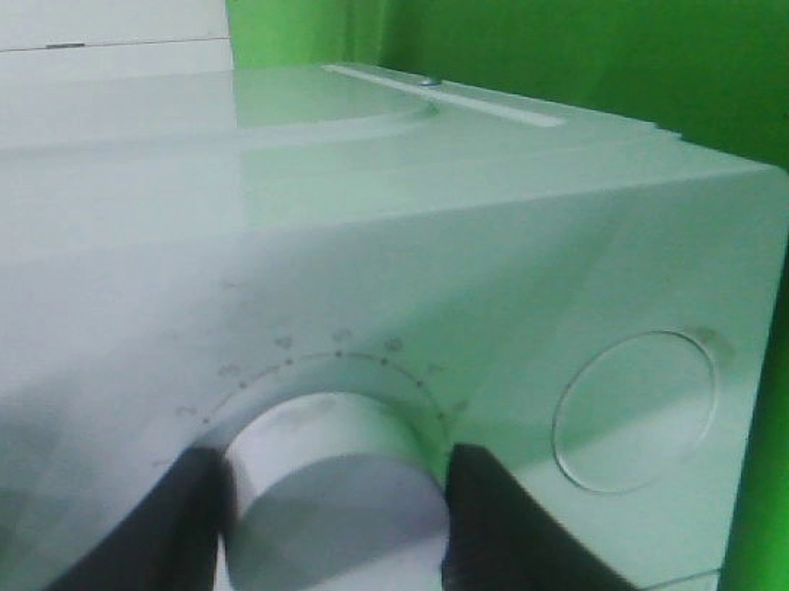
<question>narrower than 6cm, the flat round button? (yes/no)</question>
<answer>yes</answer>
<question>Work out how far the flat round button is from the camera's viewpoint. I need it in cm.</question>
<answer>13.2</answer>
